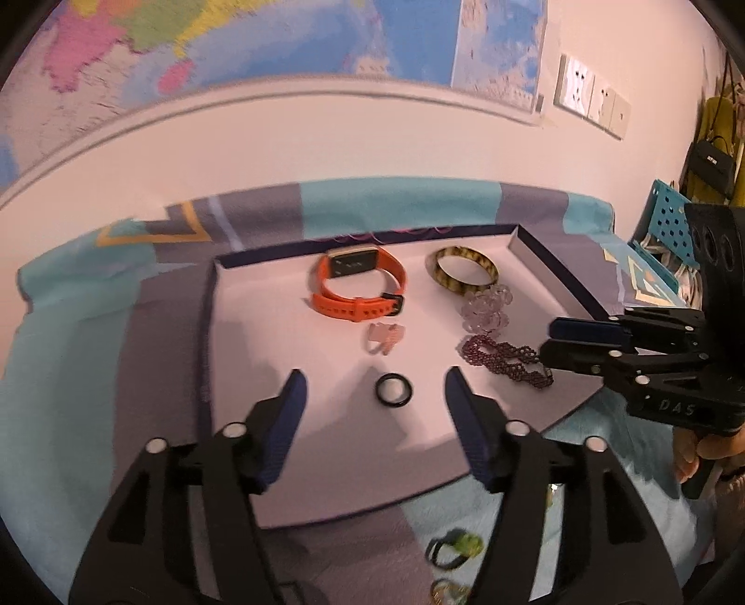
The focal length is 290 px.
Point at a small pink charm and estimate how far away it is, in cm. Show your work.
Position in the image: (386, 334)
Edges: (368, 337), (400, 340)
Apparent span = sqrt((400 - 368)^2 + (340 - 337)^2) = 32 px
Real span: about 2.2 cm
Distance = focal length * real span / apparent span = 290 * 2.2 / 32 = 19.9 cm
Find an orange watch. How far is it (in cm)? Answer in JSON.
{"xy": [361, 259], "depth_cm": 22.9}
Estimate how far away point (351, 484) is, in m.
0.126
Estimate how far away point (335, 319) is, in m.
0.205
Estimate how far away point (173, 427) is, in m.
0.130
